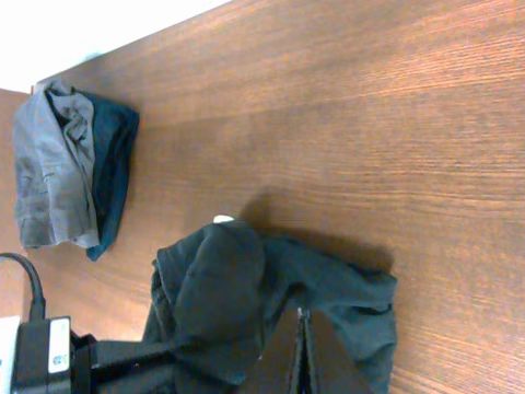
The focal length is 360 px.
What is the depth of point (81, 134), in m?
0.545
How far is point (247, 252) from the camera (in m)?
0.306
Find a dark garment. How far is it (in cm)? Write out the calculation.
Location: (234, 275)
Opposite edges: (151, 306), (392, 306)
Apparent span = 392 - 151 = 241 px
True span ≈ 20.4 cm
Distance = focal length × true span / apparent span = 360 × 20.4 / 241 = 30.5 cm
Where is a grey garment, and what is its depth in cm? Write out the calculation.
Location: (55, 148)
Opposite edges: (50, 84), (58, 243)
Apparent span = √((58 - 50)² + (243 - 84)²) = 159 px
True span ≈ 24.3 cm
Distance = focal length × true span / apparent span = 360 × 24.3 / 159 = 55.0 cm
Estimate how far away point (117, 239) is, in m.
0.600
